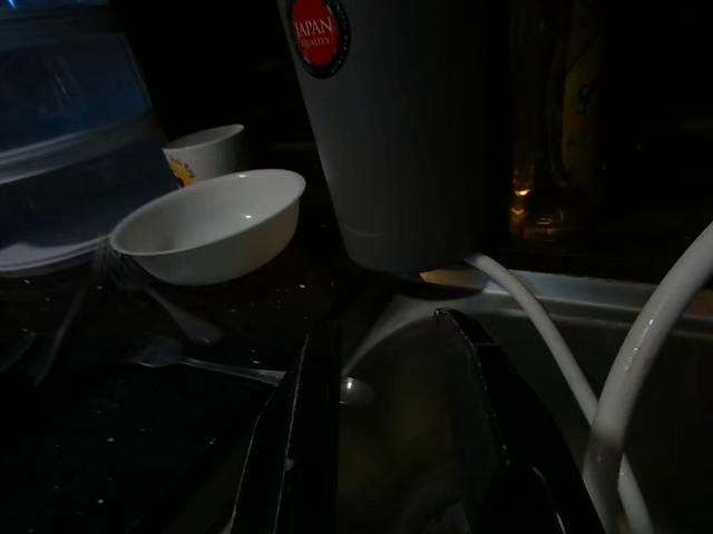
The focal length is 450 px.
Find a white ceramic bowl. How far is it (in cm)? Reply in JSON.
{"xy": [211, 221], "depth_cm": 41.1}
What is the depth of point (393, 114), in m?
0.26
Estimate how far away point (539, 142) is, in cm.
28.3
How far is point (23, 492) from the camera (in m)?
0.20
